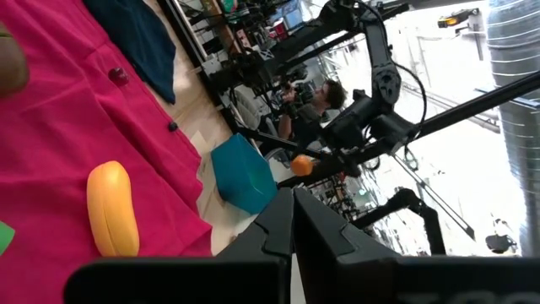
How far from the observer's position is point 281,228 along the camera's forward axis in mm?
71

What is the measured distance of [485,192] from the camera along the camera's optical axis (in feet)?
11.33

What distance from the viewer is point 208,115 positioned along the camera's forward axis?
0.64 metres

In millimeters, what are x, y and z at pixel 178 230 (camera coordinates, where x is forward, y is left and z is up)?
(336, 115, -93)

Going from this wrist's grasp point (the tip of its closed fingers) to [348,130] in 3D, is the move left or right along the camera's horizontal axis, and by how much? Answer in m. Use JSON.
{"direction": "right", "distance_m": 0.147}

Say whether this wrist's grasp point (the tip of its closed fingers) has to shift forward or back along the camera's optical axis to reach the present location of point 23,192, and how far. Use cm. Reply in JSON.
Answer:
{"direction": "forward", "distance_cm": 8.2}

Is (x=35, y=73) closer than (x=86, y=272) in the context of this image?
No

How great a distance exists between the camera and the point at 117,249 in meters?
0.22

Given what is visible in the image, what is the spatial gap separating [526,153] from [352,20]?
2835 millimetres

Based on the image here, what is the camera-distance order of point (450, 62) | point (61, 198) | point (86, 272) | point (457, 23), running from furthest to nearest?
point (450, 62) > point (457, 23) > point (61, 198) > point (86, 272)

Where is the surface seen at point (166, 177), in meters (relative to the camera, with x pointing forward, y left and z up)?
(0.349, 0.134, -0.030)

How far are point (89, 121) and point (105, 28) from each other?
0.598 feet

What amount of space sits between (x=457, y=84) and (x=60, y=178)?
4039mm

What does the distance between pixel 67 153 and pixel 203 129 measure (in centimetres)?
34.4

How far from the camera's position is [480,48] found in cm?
286.9

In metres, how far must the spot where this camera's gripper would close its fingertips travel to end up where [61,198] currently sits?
0.21

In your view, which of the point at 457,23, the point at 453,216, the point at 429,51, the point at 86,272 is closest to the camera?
the point at 86,272

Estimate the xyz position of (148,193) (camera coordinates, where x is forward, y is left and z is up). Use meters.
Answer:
(0.313, 0.142, -0.045)

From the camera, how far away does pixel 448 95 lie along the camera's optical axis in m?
3.51

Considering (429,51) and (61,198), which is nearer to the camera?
(61,198)

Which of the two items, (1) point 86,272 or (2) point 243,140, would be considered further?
(2) point 243,140

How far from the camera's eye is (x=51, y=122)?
0.23 metres

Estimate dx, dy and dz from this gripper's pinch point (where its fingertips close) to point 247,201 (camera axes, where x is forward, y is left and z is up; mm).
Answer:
(438, 58, -75)

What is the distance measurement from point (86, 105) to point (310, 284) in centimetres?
28.3

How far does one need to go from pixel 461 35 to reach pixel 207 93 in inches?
136.58

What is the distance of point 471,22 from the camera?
2835 mm

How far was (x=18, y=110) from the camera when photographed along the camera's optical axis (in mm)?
213
